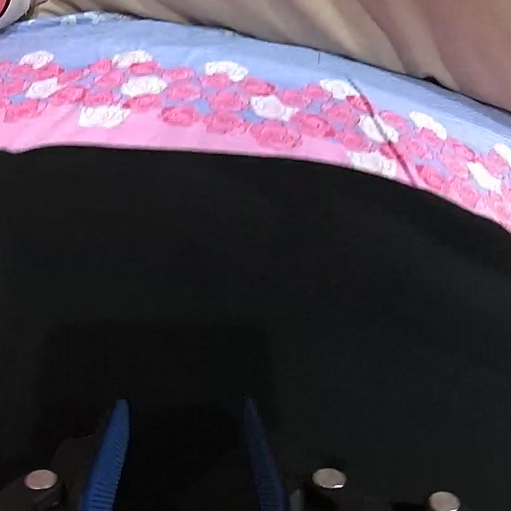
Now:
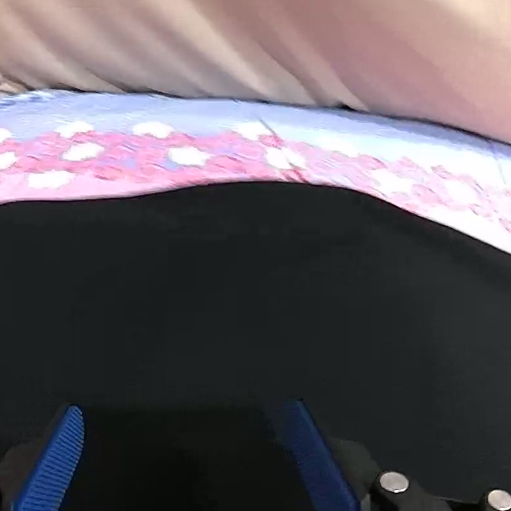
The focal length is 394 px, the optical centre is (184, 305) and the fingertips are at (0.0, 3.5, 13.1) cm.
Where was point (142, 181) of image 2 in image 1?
[216, 130]
